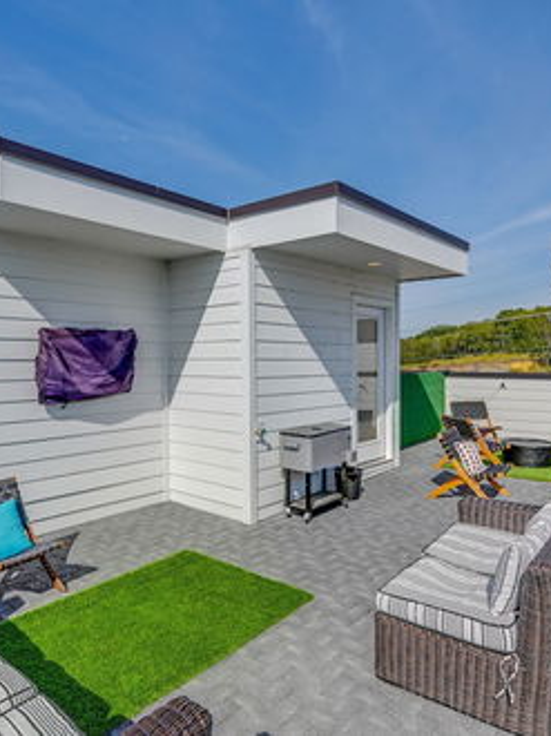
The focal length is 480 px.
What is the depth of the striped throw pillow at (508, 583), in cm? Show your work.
Endpoints: (514, 541), (499, 616)
Real span ≈ 38.8 cm
Span in pixels = √((514 - 499)² + (616 - 541)²) = 76 px
Distance from the camera = focal length × real span / span in pixels = 480 × 38.8 / 76 = 245.1 cm
